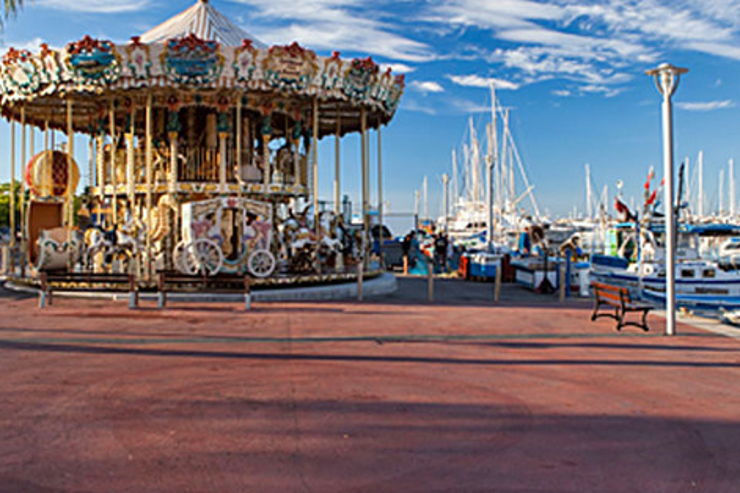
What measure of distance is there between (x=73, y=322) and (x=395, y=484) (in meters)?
8.78

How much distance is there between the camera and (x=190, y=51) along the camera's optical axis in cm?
1645

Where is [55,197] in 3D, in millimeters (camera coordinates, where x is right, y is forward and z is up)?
(-8945, 20163, 1427)

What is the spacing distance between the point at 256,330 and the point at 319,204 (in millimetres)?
8909

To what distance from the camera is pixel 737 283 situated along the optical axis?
81.7ft

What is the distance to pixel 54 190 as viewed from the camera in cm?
1990

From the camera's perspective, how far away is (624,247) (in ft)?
109

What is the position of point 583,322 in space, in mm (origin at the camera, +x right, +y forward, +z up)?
(3661, 11903, -1299)

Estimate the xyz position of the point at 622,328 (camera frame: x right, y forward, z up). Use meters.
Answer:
(4.04, 11.09, -1.31)

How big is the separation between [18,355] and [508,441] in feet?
20.8

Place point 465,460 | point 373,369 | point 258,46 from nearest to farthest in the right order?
point 465,460 → point 373,369 → point 258,46

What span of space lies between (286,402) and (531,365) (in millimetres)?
3199

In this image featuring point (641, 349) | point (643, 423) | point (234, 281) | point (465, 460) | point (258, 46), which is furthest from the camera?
point (258, 46)

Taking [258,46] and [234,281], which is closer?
[234,281]

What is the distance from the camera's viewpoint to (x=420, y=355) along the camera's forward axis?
8793 millimetres

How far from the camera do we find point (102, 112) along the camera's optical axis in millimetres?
19981

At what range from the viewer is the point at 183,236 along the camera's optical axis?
17611mm

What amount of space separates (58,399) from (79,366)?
151 cm

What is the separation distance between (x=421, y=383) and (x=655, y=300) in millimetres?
19707

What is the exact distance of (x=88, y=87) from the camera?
17.1 metres

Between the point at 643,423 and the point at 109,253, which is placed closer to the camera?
the point at 643,423

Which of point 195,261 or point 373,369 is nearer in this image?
point 373,369

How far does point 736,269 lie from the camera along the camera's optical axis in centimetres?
2731
